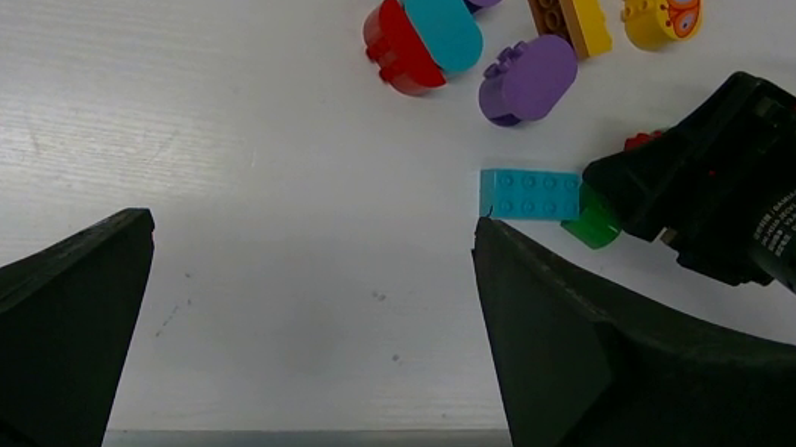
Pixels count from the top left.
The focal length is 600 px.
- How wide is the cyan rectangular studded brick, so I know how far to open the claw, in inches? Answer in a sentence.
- It measures about 1.2in.
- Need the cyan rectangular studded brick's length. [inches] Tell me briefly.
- Maybe 2.6in.
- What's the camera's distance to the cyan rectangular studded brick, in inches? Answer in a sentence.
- That's 15.0in.
